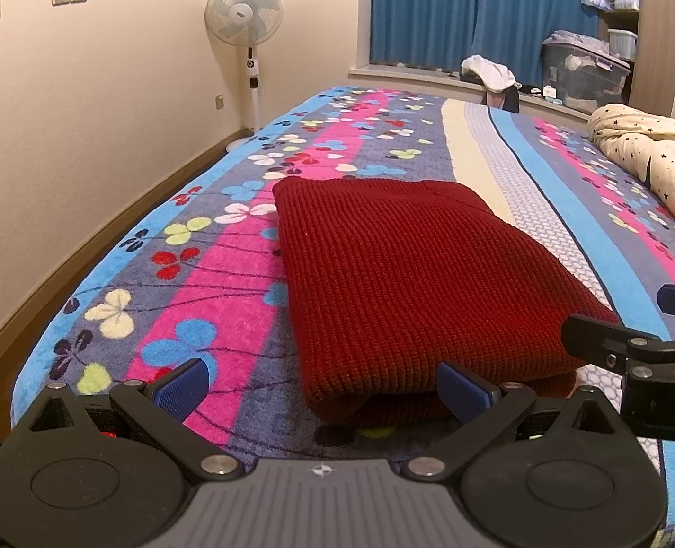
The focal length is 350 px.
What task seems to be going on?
Folding clothes on a bed
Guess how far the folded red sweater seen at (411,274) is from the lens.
That's 9.5 in.
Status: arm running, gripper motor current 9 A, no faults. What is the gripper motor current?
The gripper motor current is 9 A.
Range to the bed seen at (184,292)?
Around 12.9 in.
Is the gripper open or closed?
It's open
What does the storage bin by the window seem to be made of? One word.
Plastic
